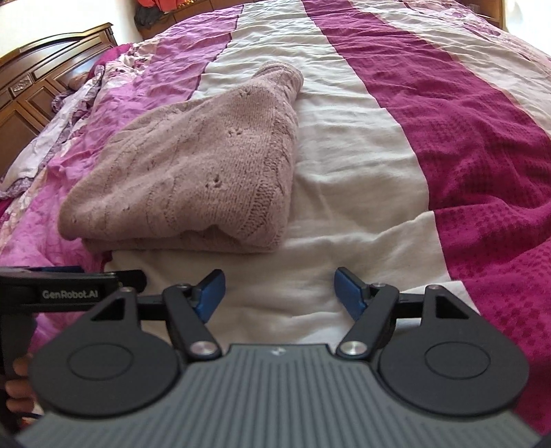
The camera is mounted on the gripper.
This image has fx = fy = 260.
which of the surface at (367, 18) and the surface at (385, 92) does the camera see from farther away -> The surface at (367, 18).
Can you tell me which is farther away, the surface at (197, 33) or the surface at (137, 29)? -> The surface at (137, 29).
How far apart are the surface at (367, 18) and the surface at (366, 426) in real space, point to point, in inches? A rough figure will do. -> 32 inches.
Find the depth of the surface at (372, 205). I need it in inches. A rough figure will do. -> 6 inches.
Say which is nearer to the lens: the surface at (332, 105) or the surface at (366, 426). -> The surface at (366, 426).
